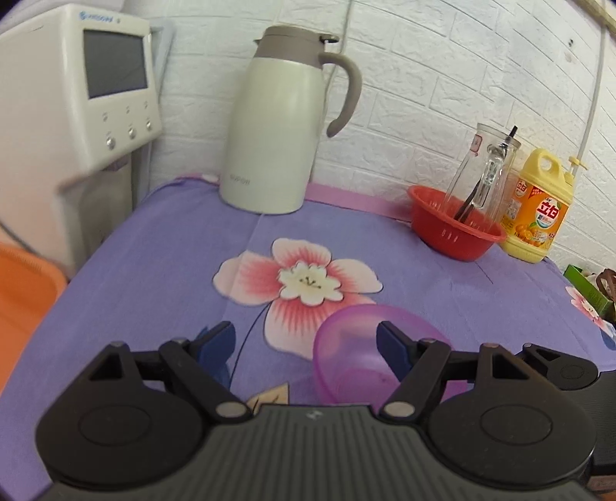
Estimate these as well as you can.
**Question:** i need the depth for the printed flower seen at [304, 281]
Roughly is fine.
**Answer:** 275 millimeters

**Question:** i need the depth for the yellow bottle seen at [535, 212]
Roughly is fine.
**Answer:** 452 millimeters

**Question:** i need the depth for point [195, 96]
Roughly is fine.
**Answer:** 404 millimeters

